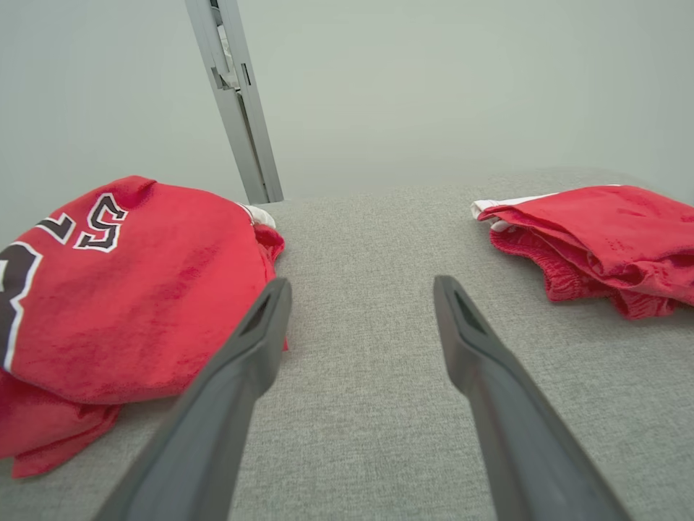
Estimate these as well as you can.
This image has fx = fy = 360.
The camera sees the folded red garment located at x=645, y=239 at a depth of 200 mm.
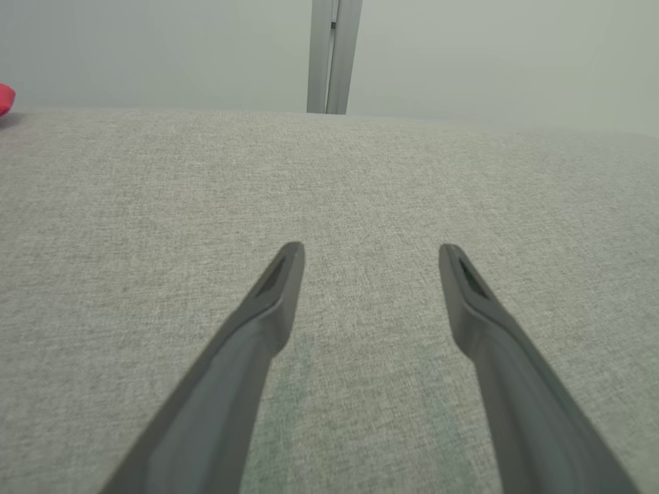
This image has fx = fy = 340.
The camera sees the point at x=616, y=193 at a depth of 252 mm.
